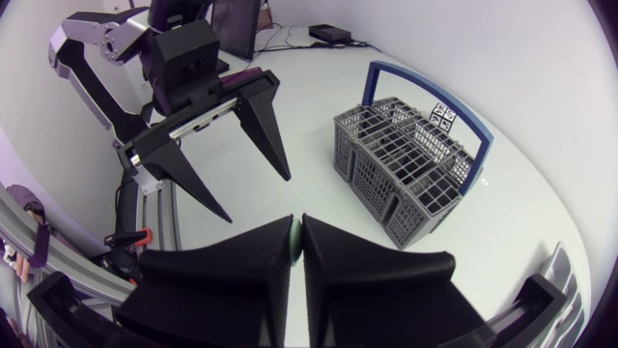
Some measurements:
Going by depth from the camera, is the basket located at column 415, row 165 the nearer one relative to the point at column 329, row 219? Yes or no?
yes
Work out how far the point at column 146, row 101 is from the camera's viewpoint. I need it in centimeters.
234.5cm
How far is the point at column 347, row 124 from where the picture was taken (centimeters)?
34.2cm
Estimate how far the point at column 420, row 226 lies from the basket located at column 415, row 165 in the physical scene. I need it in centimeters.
8.1cm
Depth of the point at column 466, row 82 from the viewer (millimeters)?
543mm
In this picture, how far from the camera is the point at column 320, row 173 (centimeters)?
42.4cm
